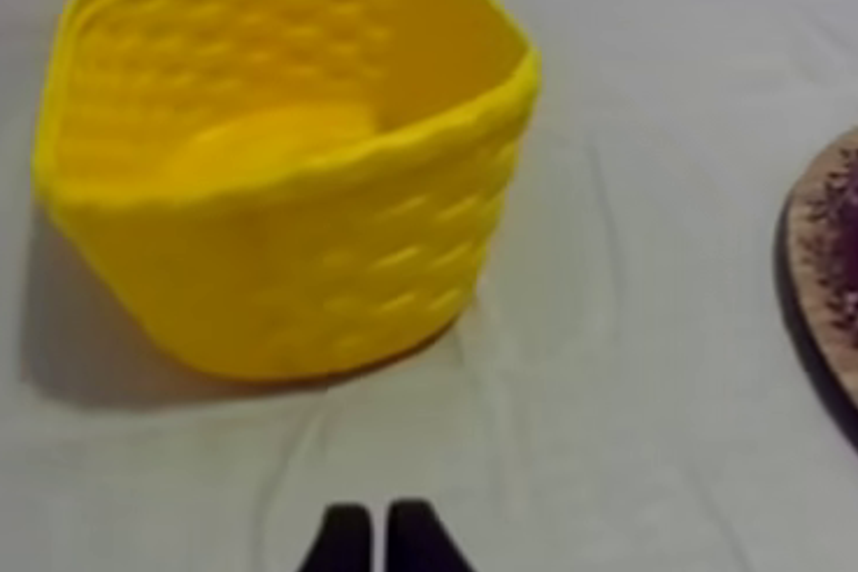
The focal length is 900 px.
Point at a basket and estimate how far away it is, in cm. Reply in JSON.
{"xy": [282, 184], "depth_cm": 27.1}
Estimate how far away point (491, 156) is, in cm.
29.8
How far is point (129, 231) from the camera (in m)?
0.288
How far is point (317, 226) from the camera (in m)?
0.289
